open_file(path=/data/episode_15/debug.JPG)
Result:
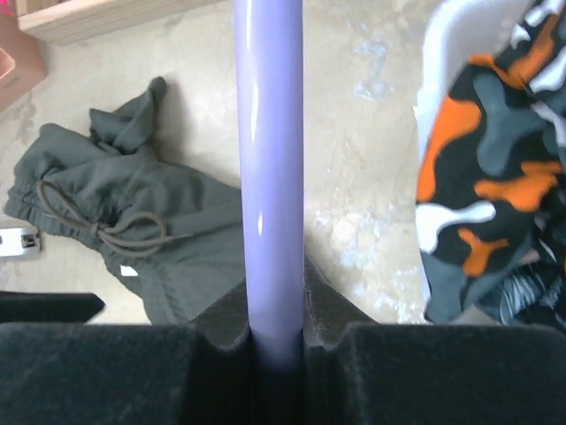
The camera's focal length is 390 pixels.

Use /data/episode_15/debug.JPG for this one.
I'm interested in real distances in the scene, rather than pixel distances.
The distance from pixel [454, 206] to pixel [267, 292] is 18.0 centimeters.
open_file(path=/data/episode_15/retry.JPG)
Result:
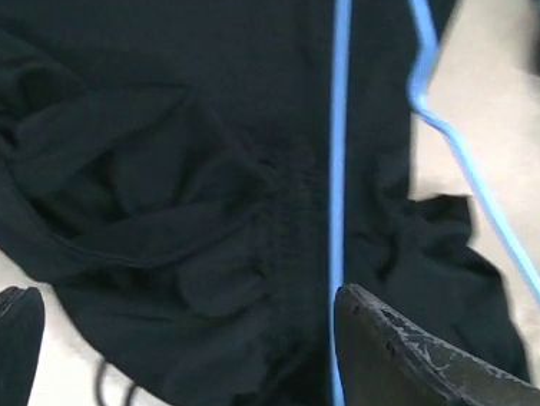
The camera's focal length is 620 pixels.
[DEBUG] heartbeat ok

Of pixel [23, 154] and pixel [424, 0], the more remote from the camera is pixel [424, 0].
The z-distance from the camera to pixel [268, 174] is 31.6 centimeters.
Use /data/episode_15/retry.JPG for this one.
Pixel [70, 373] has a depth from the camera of 30.1 centimeters.
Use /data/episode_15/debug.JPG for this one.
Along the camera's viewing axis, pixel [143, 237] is 36.5 centimeters out.
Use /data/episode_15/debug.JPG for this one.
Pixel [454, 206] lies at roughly 22.1 centimeters from the camera.
